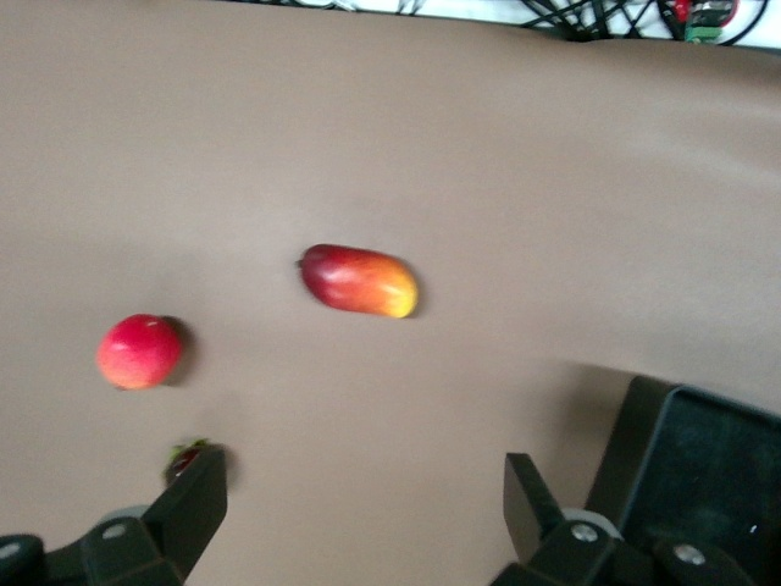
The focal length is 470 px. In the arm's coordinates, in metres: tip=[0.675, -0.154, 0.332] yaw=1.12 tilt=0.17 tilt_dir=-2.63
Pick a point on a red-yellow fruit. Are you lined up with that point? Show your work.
Red-yellow fruit: at (354, 280)
Where the gripper would land: (431, 360)
Gap right in the picture ~ -0.067 m
Gap up in the picture ~ 0.083 m
Picture right, in the arm's axes = (cos(yaw), sin(yaw)) = (cos(1.12), sin(1.12)) = (0.436, 0.900)
Picture up, in the arm's axes = (-sin(yaw), cos(yaw)) = (-0.900, 0.436)
Move = gap right * picture right + gap up * picture up = -0.067 * (0.436, 0.900) + 0.083 * (-0.900, 0.436) = (-0.104, -0.024) m
Target = tip + move = (0.675, -0.154) + (-0.104, -0.024) = (0.571, -0.178) m
Distance to move = sqrt((-0.104)**2 + (-0.024)**2) = 0.107 m
Lined up (within 0.02 m)? 0.107 >= 0.02, so no
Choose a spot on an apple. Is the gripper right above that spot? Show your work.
Apple: at (139, 350)
Where the gripper would land: (431, 360)
Gap right in the picture ~ -0.292 m
Gap up in the picture ~ 0.018 m
Picture right, in the arm's axes = (cos(yaw), sin(yaw)) = (cos(1.12), sin(1.12)) = (0.436, 0.900)
Picture up, in the arm's axes = (-sin(yaw), cos(yaw)) = (-0.900, 0.436)
Move = gap right * picture right + gap up * picture up = -0.292 * (0.436, 0.900) + 0.018 * (-0.900, 0.436) = (-0.144, -0.255) m
Target = tip + move = (0.675, -0.154) + (-0.144, -0.255) = (0.531, -0.409) m
Distance to move = sqrt((-0.144)**2 + (-0.255)**2) = 0.293 m
Lined up (within 0.02 m)? 0.293 >= 0.02, so no
